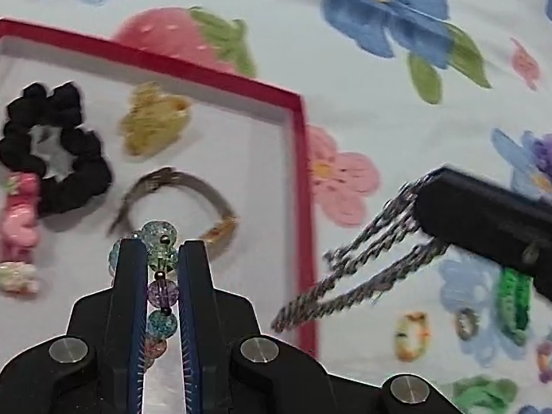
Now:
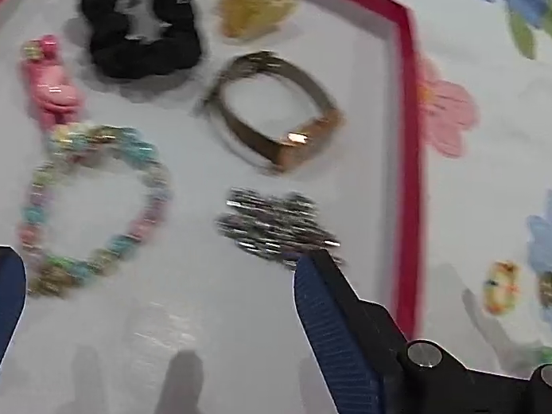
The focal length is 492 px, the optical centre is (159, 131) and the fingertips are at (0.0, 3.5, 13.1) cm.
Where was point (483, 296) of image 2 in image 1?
[394, 348]
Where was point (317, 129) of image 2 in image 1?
[212, 238]
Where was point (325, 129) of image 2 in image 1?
[225, 232]
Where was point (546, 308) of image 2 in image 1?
[466, 342]
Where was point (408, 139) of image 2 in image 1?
[302, 226]
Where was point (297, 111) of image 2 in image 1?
[199, 218]
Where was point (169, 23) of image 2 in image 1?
[76, 156]
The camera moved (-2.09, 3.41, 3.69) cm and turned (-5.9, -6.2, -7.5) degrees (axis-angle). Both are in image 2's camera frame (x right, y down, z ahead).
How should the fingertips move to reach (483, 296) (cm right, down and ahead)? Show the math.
Match in image 1: (394, 348)
Lens distortion: too large to triangulate
Depth by eye ≈ 20.5 cm
Right of the camera ≈ 16.9 cm
Down from the camera ≈ 8.6 cm
Offset = (right, down, depth) - fingertips = (16.9, 8.6, 20.5) - (0.0, 3.5, 13.1) = (16.9, 5.1, 7.4) cm
Is that point where the fingertips would close? no
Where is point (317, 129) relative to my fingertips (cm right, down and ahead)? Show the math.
Match in image 1: (212, 238)
Lens distortion: small
Corrected for the turn = (212, 238) rotated by (5.9, 6.2, 7.5) degrees = (254, 197)
Parallax in y = 197 - 129 = 68 px
Pixels from centre = 197 - 131 = 66 px
Depth = (focal length × move down - pixels from centre × move ahead) / parallax = (492 × 3.41 - 66 × 3.69) / 68 = (1677.72 - 243.54) / 68 = 1434.18 / 68 = 21.1 cm
Right of the camera ≈ 7.1 cm
Down from the camera ≈ -0.1 cm
Offset = (right, down, depth) - fingertips = (7.1, -0.1, 21.1) - (0.0, 3.5, 13.1) = (7.1, -3.6, 8.0) cm
Is that point where the fingertips would close? no
